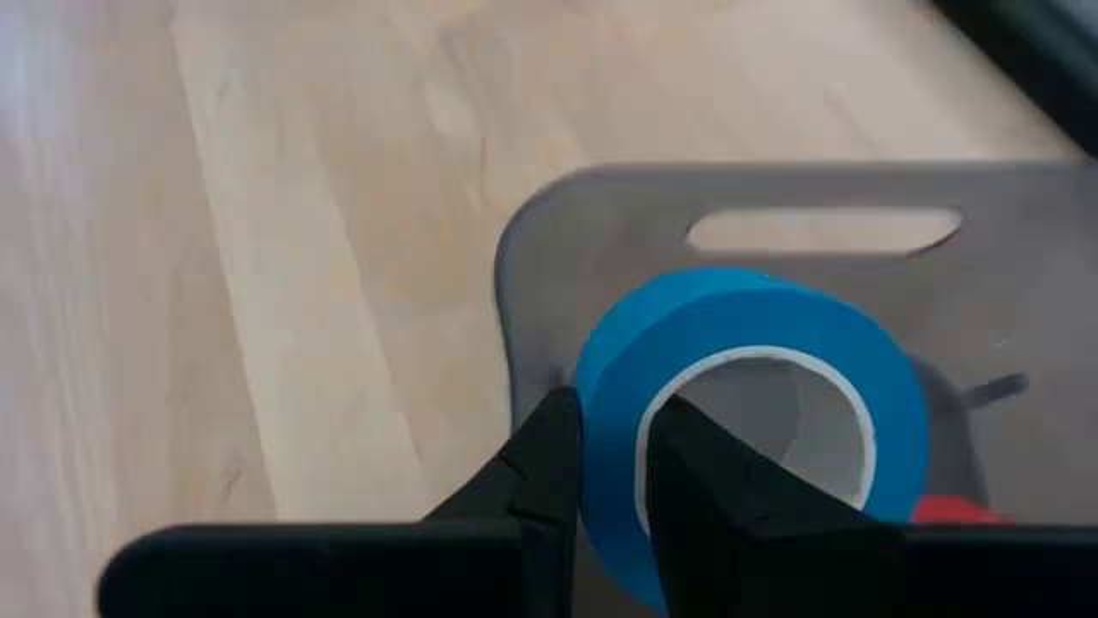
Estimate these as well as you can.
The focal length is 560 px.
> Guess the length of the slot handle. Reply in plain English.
Probably 9 cm.
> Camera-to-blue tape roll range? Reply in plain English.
11 cm.
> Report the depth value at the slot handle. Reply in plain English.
I'd say 20 cm.
